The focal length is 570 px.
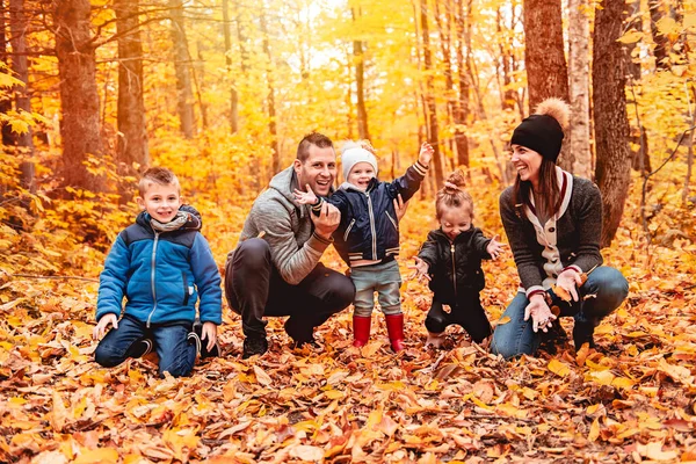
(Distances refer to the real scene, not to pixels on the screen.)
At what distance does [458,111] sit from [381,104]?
6876 millimetres

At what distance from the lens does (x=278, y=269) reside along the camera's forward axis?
409 centimetres

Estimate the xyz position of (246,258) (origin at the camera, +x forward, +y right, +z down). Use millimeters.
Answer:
(3992, -711, 183)

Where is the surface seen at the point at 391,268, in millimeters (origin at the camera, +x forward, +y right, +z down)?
(4184, 320, 268)

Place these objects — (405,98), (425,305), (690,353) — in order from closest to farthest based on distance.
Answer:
(690,353)
(425,305)
(405,98)

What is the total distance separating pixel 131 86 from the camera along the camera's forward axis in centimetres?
1045

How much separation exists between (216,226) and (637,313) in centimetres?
898

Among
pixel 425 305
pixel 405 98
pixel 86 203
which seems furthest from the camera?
pixel 405 98

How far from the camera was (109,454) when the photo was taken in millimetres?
2455

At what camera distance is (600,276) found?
365 centimetres

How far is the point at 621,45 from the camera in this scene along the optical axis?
6.80 m

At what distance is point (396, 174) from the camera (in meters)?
26.5

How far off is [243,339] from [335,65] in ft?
59.1

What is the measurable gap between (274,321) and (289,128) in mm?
17966

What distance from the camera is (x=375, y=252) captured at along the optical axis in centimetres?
409

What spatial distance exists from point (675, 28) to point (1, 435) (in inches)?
179

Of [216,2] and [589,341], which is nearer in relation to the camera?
[589,341]

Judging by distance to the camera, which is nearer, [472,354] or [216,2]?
[472,354]

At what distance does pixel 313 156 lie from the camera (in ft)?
13.3

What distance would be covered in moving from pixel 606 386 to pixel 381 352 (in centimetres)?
165

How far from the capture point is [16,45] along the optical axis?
845 cm

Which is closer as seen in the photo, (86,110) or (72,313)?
(72,313)

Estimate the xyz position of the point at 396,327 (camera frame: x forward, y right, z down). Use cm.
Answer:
(422, 36, 71)
